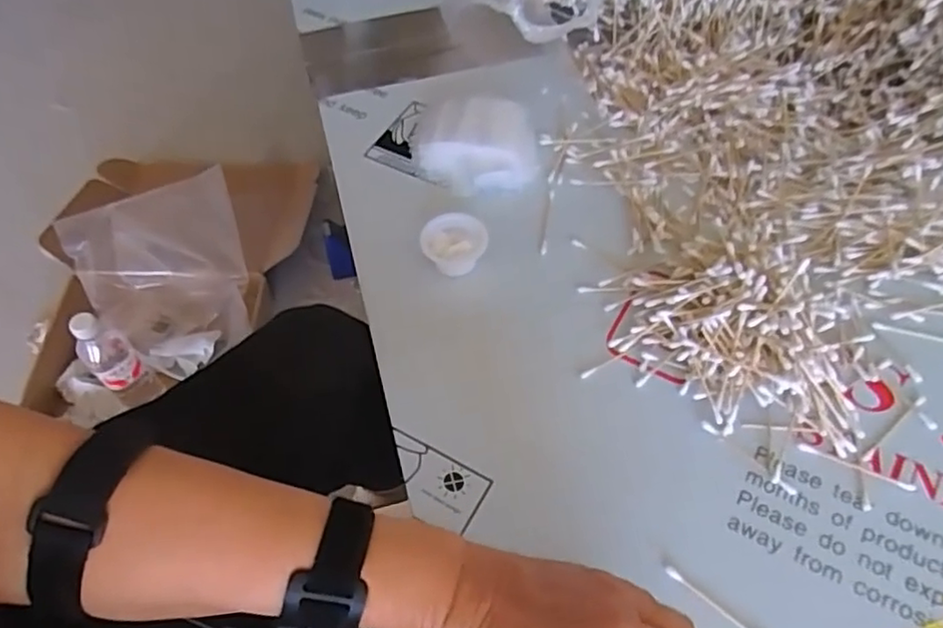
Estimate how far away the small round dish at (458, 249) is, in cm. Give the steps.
Edge pixels: (418, 243), (488, 243)
Real size ≈ 5.8 cm
Size in the image = 488 − 418 = 70 px
Focal length ≈ 640 px
Depth = focal length × real size ÷ size in the image = 640 × 5.8 ÷ 70 = 53.0 cm
